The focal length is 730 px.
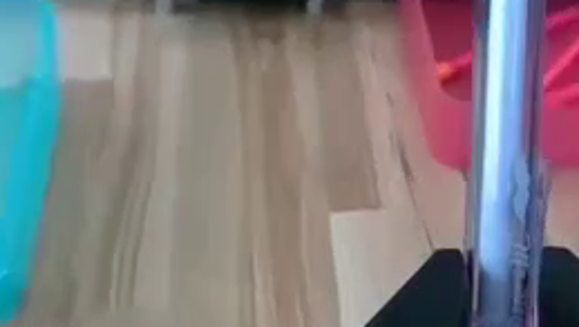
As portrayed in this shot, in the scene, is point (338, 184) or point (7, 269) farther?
point (338, 184)

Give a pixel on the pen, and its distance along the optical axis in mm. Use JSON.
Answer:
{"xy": [508, 200], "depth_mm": 90}

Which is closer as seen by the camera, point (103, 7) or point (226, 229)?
point (226, 229)

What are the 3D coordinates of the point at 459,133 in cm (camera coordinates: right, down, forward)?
(10.1, -1.8, 42.3)

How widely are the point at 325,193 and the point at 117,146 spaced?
127 mm

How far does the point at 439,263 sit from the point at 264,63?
1.391ft

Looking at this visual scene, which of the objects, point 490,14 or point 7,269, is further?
point 7,269

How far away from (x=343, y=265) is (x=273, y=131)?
107mm

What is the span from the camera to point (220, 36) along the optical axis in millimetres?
528

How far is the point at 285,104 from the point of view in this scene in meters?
0.488

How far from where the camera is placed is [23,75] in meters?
0.490

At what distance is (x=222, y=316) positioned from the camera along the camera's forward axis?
38.9 centimetres

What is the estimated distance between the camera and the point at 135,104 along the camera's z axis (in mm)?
485

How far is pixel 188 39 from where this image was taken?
20.73 inches

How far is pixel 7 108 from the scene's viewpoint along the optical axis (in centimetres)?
47.6

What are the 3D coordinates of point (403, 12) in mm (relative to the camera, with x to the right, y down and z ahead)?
(83, -110, 522)

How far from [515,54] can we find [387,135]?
38.6 centimetres

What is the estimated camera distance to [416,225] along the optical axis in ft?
1.397
